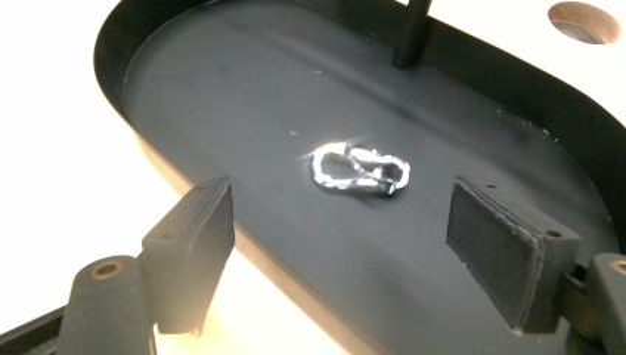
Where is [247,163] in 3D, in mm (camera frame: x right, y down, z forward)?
(-34, -7, 169)

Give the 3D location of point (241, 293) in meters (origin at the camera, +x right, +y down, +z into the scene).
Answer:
(-0.031, 0.051, 0.139)

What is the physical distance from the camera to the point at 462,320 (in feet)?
0.437

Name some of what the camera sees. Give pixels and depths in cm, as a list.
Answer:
- black oval tray [223,89]: 19.3 cm

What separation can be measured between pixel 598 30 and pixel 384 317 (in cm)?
28.7

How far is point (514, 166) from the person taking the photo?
16.7cm

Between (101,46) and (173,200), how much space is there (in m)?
0.096

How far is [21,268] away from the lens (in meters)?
0.144

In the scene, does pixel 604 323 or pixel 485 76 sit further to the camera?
pixel 485 76

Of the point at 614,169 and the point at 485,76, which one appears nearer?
the point at 614,169

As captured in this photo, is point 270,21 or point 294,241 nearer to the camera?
point 294,241

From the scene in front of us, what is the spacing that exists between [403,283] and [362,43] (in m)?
0.152

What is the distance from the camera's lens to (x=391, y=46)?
20.9 cm

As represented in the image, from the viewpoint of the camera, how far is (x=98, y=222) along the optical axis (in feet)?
0.505

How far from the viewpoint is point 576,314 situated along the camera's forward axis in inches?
2.51

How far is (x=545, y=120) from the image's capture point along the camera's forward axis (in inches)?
6.82

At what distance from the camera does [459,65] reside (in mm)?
188

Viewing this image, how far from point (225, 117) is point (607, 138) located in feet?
0.634
